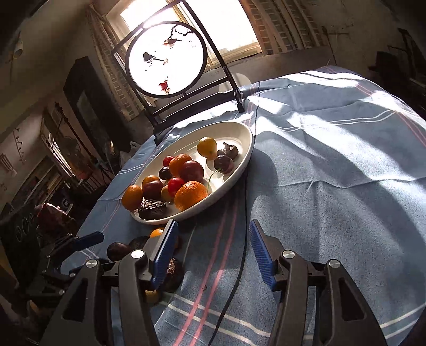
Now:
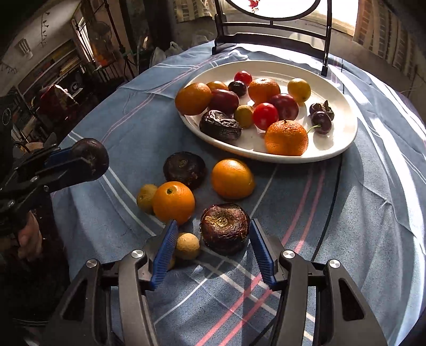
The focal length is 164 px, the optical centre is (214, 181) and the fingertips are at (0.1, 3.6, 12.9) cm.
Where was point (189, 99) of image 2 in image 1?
[127, 199]
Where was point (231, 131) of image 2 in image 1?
[156, 210]
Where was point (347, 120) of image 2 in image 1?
[246, 145]
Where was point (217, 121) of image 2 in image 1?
[144, 208]
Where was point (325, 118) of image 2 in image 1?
[222, 160]
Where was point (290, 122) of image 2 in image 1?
[185, 184]
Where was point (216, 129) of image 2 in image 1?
[146, 213]
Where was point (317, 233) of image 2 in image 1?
[238, 257]
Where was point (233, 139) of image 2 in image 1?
[160, 214]
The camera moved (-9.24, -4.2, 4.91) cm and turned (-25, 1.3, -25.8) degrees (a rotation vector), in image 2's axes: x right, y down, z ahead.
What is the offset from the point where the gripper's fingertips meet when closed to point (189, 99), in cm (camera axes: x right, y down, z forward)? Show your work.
Same point in image 1: (127, 199)
Lens distortion: too large to triangulate
Depth ≈ 16.0 cm
Right of the camera ≈ -2.6 cm
Down from the camera ≈ -8.8 cm
Offset = (right, down, depth) - fingertips = (-2.6, -8.8, 16.0) - (0.1, 3.6, 12.9) = (-2.7, -12.4, 3.1) cm
Between the fingers? no
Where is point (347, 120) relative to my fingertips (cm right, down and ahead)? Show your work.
Same point in image 1: (246, 145)
Lens distortion: too large to triangulate
Depth ≈ 15.4 cm
Right of the camera ≈ 17.8 cm
Down from the camera ≈ -8.2 cm
Offset = (right, down, depth) - fingertips = (17.8, -8.2, 15.4) - (0.1, 3.6, 12.9) = (17.7, -11.8, 2.5) cm
Between the fingers? no
